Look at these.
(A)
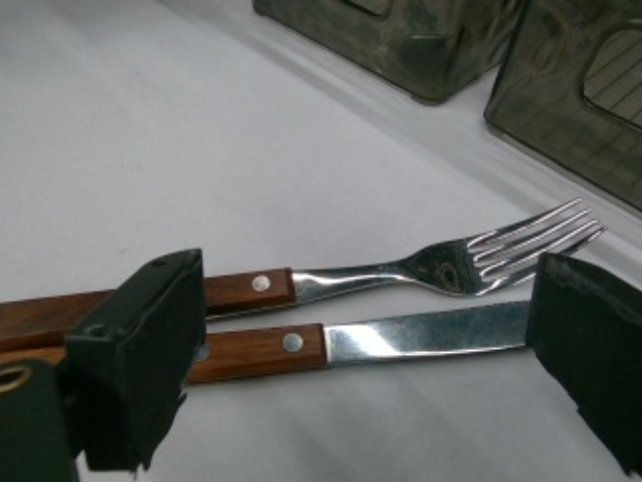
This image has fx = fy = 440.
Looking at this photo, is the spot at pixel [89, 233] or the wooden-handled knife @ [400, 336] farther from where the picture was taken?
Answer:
the spot at pixel [89, 233]
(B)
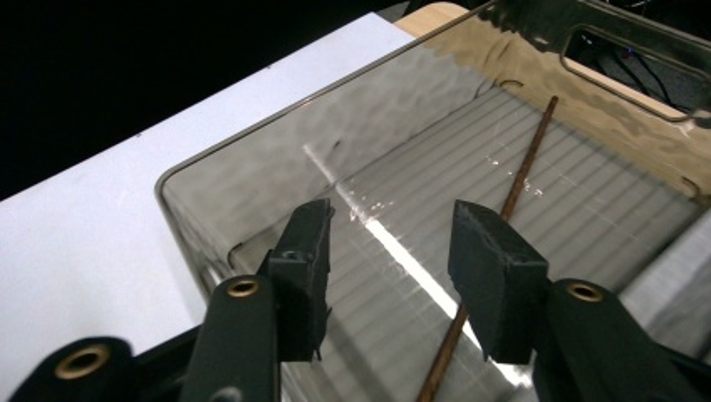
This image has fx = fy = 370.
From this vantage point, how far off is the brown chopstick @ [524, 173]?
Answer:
~9 inches
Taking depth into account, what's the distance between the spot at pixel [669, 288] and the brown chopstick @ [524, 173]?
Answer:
~4 inches
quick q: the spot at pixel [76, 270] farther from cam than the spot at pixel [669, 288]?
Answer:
yes
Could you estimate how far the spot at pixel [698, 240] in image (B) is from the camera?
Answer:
~8 inches
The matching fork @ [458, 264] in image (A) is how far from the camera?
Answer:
~6 inches
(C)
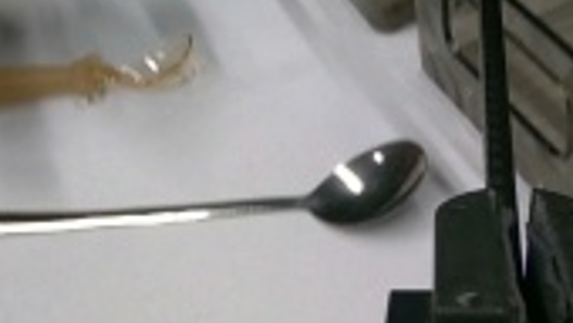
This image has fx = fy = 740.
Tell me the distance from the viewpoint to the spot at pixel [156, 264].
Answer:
~11 inches
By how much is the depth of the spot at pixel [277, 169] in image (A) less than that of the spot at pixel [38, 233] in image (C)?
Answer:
5 inches
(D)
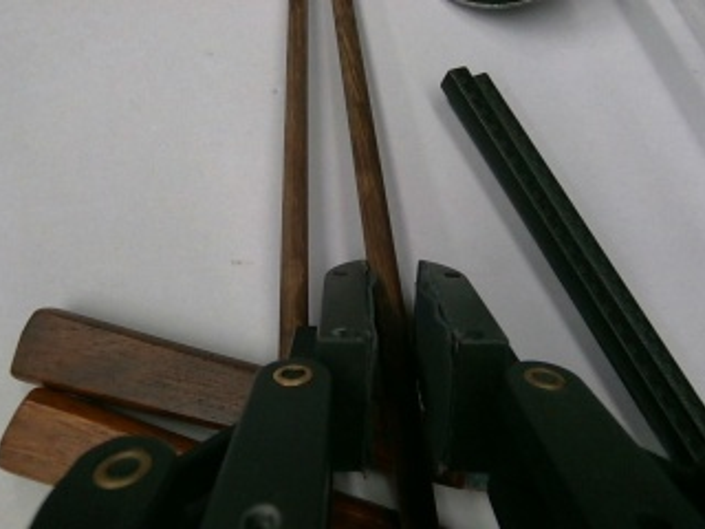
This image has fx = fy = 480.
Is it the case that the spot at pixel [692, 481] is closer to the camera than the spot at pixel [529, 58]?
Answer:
yes
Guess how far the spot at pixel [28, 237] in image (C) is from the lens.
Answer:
~12 inches
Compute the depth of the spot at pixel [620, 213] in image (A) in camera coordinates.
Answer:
~7 inches
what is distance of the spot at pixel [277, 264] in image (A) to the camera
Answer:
~6 inches
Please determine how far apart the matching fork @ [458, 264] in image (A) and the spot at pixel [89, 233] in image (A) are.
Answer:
~5 inches
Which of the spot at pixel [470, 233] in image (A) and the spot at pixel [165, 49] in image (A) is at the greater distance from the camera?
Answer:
the spot at pixel [165, 49] in image (A)
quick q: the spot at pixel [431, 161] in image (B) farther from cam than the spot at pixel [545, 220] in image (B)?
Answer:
yes
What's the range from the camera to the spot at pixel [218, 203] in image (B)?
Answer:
~8 inches
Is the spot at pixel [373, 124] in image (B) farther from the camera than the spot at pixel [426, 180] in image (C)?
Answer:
no
